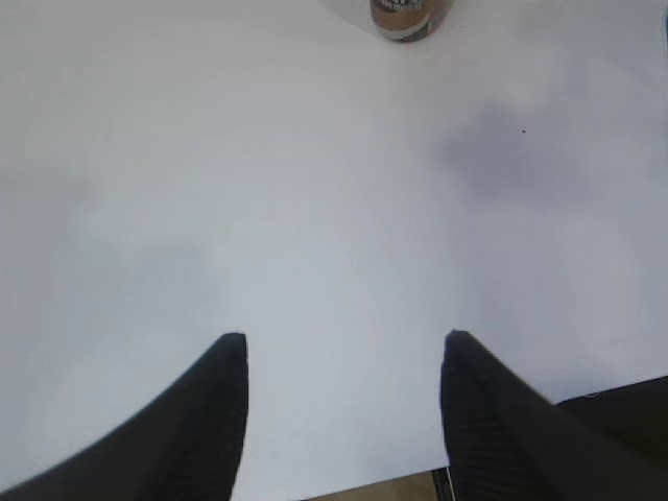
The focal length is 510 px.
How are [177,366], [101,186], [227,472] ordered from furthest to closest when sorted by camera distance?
[101,186] → [177,366] → [227,472]

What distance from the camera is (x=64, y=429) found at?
0.394 metres

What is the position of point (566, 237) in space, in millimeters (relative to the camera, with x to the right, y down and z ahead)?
(167, 3, 373)

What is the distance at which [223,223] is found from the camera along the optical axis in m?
0.403

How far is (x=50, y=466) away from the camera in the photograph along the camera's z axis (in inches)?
15.42

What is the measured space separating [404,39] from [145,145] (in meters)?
0.224

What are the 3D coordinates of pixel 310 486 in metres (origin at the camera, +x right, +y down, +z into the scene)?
(-0.017, 0.179, 0.367)

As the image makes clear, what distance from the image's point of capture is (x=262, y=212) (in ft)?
1.316

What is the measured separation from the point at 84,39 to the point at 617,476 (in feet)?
1.619

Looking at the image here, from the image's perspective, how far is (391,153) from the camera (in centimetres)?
39.7

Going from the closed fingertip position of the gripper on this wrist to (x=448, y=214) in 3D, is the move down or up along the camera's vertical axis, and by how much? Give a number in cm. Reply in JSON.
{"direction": "up", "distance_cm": 4.6}

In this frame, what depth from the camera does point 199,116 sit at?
420mm

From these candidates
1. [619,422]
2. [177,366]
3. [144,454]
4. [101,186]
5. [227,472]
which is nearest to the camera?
[144,454]

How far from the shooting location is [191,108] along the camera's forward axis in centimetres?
42.2

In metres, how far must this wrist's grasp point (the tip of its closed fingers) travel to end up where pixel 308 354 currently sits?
0.267

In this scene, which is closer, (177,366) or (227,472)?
(227,472)

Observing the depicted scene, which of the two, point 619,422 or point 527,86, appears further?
point 527,86

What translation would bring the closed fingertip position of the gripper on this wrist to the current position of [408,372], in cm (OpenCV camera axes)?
(5.1, 6.8, 25.0)

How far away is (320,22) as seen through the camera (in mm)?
420

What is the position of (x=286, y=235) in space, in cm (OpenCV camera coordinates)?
(-3.7, 0.1, 39.6)

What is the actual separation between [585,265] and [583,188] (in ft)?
0.185

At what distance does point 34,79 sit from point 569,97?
43.6 centimetres

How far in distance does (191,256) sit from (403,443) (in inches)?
8.27

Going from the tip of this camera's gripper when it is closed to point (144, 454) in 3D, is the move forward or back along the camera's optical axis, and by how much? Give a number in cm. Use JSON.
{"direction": "back", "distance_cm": 4.9}

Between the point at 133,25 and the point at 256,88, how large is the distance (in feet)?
0.407

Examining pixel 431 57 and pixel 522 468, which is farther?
pixel 431 57

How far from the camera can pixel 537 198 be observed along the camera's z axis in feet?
1.245
